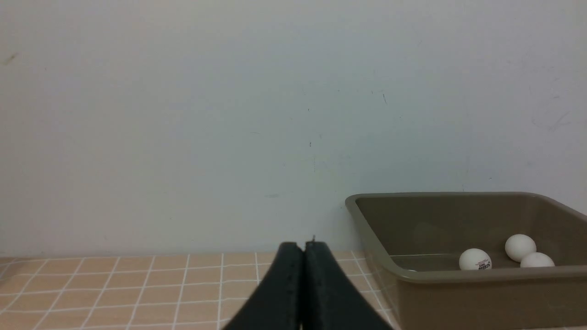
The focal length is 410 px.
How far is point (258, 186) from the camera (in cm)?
59.5
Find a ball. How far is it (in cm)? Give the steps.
Pixel: (520, 245)
Edge pixels: (507, 254), (531, 238)
Size in the image = √((531 − 507)² + (254 − 238)²) = 29 px
Actual size ≈ 3.9 cm
Distance from the camera = focal length × actual size ÷ size in the image = 410 × 3.9 ÷ 29 = 55.1 cm
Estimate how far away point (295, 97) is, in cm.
56.0
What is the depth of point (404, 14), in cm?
53.9
